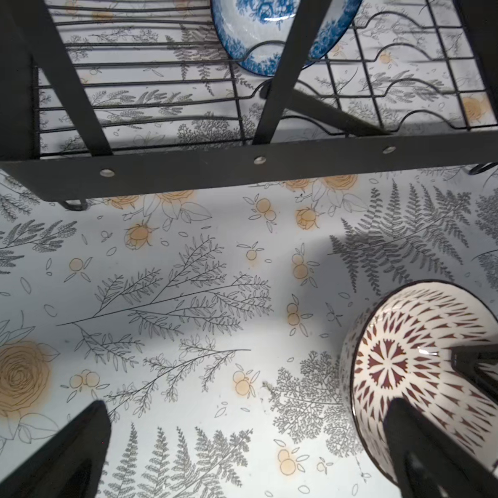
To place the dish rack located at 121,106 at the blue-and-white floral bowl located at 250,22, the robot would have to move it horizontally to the right in the image.
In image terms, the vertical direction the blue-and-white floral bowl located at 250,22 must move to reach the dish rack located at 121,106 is down.
